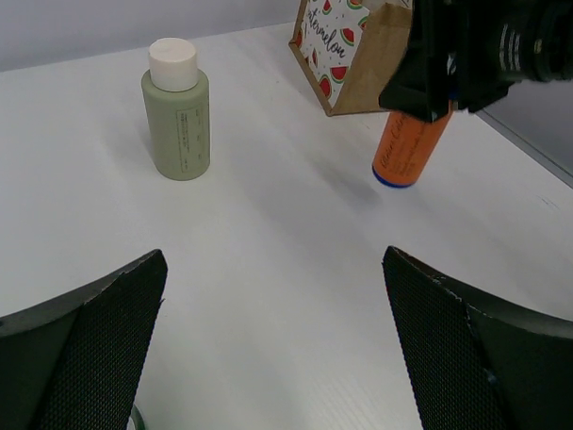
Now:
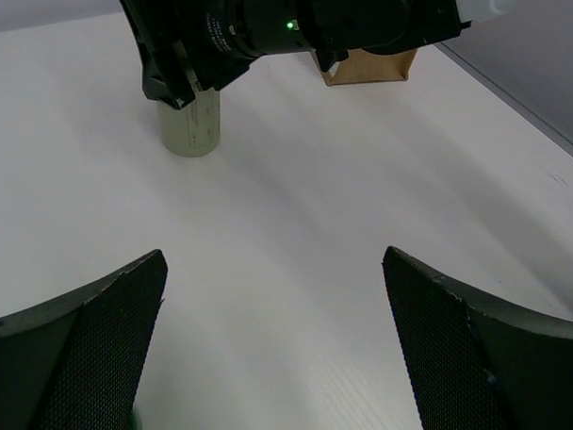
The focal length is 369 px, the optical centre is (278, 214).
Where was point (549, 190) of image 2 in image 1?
[542, 214]
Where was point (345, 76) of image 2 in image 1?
[344, 107]
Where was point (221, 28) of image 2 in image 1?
moved
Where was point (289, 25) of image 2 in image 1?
moved
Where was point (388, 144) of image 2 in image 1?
hidden
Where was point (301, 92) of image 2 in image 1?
[302, 122]
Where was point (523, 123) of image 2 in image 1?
[514, 150]
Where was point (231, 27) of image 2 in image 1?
moved
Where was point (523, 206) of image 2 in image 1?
[517, 229]
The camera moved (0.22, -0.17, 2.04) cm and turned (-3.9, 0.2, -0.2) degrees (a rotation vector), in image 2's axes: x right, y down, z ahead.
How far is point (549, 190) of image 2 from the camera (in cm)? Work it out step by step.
In image 1: (542, 214)
Lens distortion: small
With the camera's turn undone = (542, 214) rotated by (3.9, -0.2, 0.2) degrees = (541, 190)
Parallax in x = 541 - 549 = -8 px, too small to triangulate
Depth ~ 48.1 cm
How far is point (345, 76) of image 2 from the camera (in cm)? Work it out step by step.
In image 1: (344, 107)
Lens distortion: small
With the camera's turn undone = (344, 107) rotated by (3.9, -0.2, 0.2) degrees = (345, 79)
Parallax in y = 79 - 76 = 3 px, too small to triangulate
Depth ~ 52.9 cm
